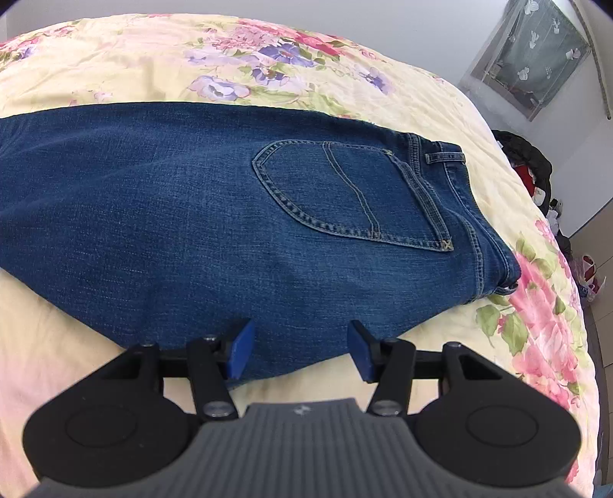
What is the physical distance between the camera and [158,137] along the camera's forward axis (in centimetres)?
23.2

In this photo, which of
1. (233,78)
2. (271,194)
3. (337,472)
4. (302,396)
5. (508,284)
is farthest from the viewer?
(233,78)

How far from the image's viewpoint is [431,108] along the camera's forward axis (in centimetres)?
49.2

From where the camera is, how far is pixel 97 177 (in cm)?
18.7

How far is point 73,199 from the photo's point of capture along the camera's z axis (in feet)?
0.548

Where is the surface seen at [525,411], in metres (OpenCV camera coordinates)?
(0.052, 0.036, 0.045)

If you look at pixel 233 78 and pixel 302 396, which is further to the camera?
pixel 233 78

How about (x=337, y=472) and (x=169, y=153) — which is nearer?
(x=337, y=472)

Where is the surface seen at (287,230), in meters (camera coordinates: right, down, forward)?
(-0.011, -0.020, 0.209)

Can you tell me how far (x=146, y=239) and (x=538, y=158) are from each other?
242.9cm

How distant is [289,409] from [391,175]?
10.69 inches

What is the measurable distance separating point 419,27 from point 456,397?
2003mm

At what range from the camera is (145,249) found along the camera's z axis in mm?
170

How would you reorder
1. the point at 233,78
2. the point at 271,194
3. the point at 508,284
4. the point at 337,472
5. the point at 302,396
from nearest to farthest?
the point at 337,472 < the point at 302,396 < the point at 271,194 < the point at 508,284 < the point at 233,78

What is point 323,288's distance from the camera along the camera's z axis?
19.2cm

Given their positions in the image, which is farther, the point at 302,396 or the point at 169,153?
the point at 169,153

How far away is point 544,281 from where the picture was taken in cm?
31.1

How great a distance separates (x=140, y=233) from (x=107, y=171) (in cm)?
8.0

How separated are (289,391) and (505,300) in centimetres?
26.5

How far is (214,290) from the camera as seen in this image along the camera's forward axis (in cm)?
17.0

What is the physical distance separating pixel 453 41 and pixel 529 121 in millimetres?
1041

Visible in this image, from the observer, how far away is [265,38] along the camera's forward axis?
1.519ft

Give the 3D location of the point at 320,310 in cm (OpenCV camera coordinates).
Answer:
(1.2, 3.5, 18.8)
